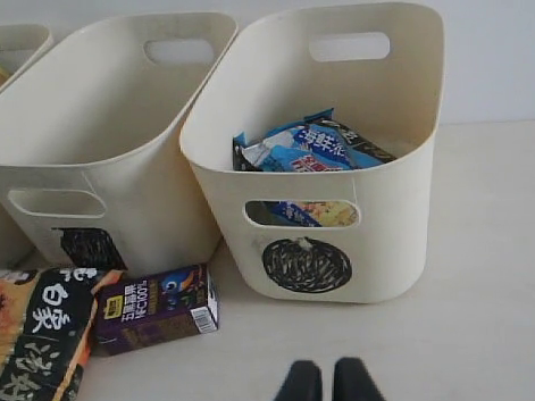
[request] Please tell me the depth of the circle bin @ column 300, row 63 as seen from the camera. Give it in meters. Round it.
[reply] about 0.55 meters
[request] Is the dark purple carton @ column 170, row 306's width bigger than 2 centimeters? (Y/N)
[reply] Y
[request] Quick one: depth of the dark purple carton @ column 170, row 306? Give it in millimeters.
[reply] about 431 millimeters
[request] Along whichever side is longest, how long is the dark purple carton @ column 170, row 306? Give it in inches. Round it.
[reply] about 4 inches
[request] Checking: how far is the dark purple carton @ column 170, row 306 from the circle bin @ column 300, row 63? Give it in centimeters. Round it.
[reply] about 27 centimeters
